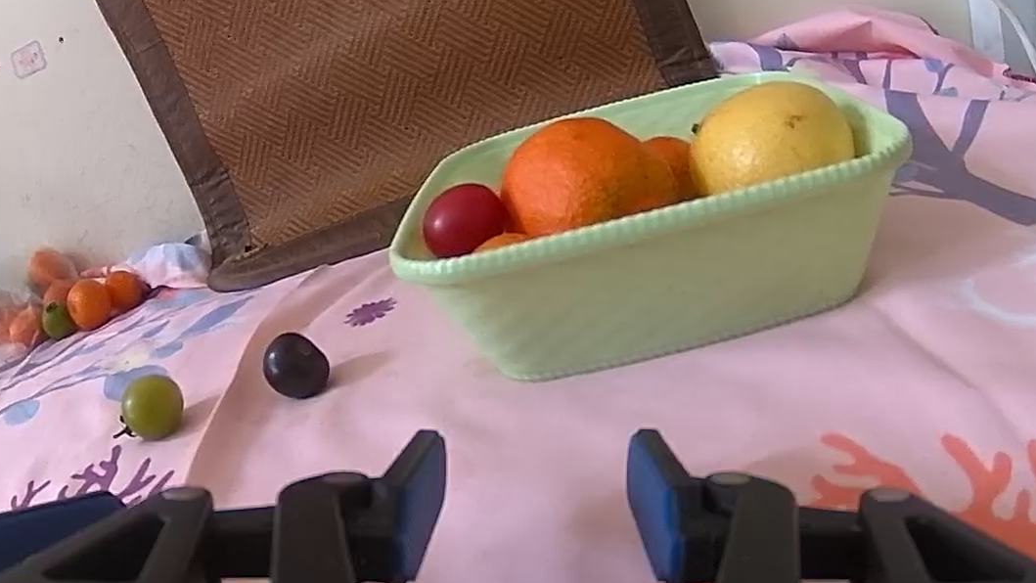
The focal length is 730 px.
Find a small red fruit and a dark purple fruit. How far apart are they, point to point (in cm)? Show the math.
Small red fruit: pixel (464, 220), depth ≈ 25.1 cm
Dark purple fruit: pixel (295, 367), depth ≈ 27.0 cm
Difference in the image plane ≈ 8.7 cm
Depth difference = 27.0 − 25.1 = 1.9 cm
Straight-line distance = √(difference in the image plane² + depth difference²) = √(8.7² + 1.9²) = 8.9 cm
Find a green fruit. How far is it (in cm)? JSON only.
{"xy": [151, 406], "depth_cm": 26.9}
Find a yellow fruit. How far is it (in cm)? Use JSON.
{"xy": [775, 137], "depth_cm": 22.8}
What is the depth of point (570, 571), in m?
0.16
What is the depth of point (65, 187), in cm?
52.3
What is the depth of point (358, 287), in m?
0.37
